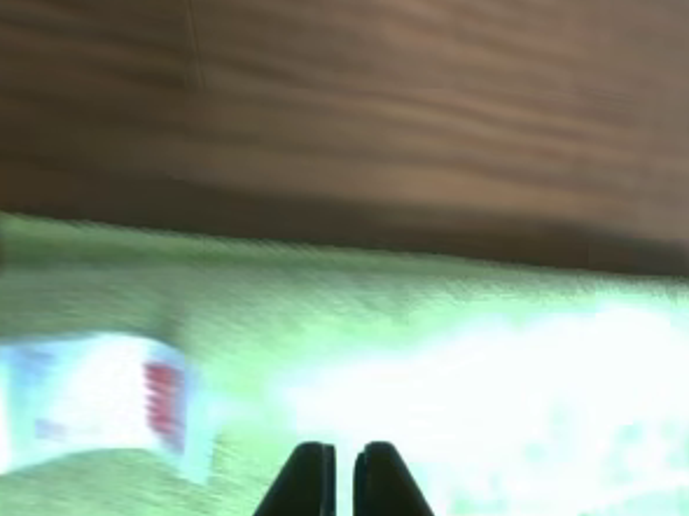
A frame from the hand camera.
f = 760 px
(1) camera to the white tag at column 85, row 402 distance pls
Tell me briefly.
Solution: Somewhere near 13.6 cm.
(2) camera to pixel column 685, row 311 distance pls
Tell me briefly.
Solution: Somewhere near 23.6 cm.
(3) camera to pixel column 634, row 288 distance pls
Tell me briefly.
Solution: Somewhere near 22.6 cm.
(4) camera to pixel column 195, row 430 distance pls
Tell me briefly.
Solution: Somewhere near 15.0 cm.
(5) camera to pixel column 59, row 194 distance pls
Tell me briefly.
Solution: Somewhere near 13.8 cm.
